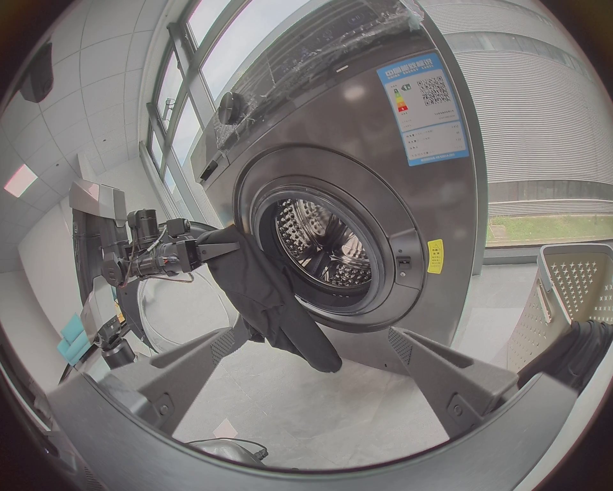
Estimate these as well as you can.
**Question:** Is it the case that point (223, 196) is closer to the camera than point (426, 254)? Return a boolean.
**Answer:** false

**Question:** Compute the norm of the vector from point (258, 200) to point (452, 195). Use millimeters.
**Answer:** ~329 millimeters

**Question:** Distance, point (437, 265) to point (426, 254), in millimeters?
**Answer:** ~24 millimeters

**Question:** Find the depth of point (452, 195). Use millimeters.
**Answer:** ~142 millimeters

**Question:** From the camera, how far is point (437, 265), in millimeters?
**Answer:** ~192 millimeters

